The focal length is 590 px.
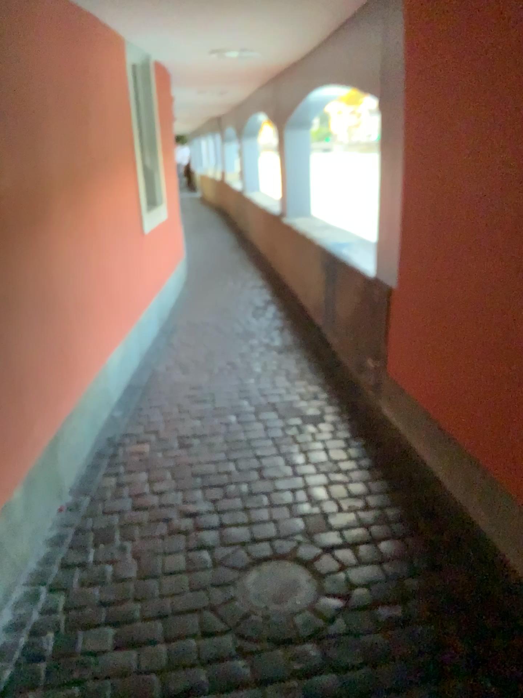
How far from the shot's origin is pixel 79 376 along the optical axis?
2568 millimetres

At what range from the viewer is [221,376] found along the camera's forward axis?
347cm

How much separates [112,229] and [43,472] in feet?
5.00

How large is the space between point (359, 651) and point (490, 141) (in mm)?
1570

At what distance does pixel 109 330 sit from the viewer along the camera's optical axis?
3131 mm

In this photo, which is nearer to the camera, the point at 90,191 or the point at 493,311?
the point at 493,311

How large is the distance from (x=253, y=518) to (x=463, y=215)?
4.42ft

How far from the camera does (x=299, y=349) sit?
12.7 ft

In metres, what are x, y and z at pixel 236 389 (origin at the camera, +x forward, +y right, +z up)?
(3.30, -0.13, -0.27)

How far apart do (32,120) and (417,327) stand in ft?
5.76

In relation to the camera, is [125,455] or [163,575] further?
[125,455]

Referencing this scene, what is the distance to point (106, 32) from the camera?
3.04m

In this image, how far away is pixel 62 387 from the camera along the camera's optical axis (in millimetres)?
2359

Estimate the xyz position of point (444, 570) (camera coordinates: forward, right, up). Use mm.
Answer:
(1874, 588, -731)

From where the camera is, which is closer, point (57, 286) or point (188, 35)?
point (57, 286)

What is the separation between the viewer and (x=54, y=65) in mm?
2492

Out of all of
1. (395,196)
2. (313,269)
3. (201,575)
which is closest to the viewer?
(201,575)

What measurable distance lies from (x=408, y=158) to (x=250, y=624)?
1921 mm

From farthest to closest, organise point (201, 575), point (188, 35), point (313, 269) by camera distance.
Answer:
point (313, 269) > point (188, 35) > point (201, 575)

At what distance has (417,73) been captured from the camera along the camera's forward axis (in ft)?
7.77

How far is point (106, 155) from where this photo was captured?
3.11 meters

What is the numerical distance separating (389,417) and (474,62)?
1.57 meters

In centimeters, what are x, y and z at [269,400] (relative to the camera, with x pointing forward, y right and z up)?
(316, 5, -32)
